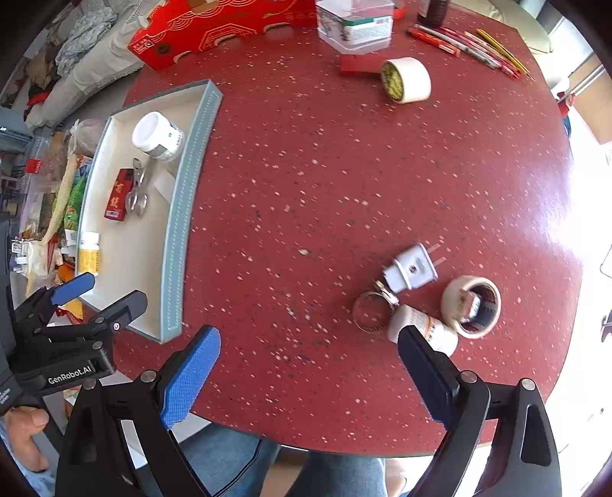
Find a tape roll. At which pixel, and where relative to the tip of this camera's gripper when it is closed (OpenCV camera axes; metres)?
[472,306], offset (0.126, -0.002, 0.019)

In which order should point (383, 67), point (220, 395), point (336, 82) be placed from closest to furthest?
point (383, 67)
point (336, 82)
point (220, 395)

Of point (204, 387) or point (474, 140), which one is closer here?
point (474, 140)

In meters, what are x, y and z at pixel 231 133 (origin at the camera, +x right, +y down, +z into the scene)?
(-0.083, -0.139, 0.219)

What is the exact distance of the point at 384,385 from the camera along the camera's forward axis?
0.198 m

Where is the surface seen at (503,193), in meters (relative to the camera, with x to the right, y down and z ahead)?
(0.206, -0.072, 0.178)

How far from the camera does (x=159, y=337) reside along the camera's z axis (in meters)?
0.201

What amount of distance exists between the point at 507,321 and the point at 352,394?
183 mm

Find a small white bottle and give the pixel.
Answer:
[425, 330]

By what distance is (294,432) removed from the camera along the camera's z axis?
21.0 cm

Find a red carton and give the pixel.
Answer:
(214,27)

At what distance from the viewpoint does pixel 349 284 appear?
0.203m

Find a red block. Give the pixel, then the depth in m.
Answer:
(357, 64), 0.188 m

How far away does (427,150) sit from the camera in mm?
191

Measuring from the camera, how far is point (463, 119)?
0.182 metres

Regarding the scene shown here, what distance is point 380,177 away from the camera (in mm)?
198

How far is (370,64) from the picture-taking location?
0.611 ft

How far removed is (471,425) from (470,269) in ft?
0.602

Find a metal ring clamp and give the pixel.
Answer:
[369, 315]

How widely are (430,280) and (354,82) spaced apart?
8.60 inches

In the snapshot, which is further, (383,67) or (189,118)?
(189,118)

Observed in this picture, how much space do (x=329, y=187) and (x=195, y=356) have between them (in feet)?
0.568

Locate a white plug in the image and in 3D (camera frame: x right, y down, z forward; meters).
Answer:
(411, 271), at (0.085, 0.009, 0.181)
